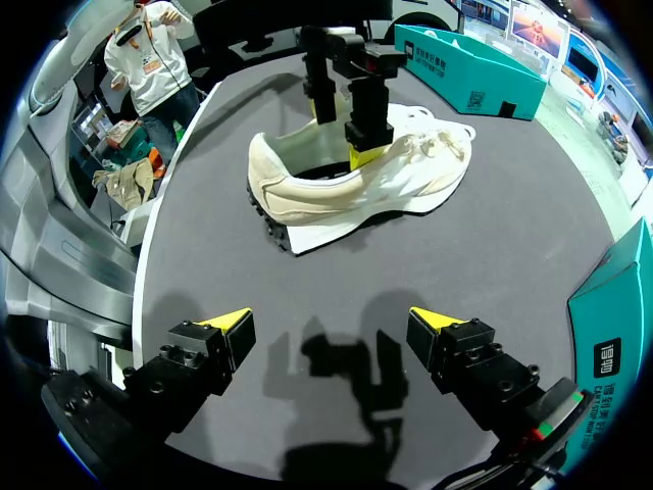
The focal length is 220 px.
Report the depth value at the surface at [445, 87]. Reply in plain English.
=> 34.4 centimetres, roughly.
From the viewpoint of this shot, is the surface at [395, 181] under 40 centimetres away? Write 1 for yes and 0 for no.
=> 1
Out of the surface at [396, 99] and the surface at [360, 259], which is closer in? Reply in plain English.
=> The nearer one is the surface at [360, 259].
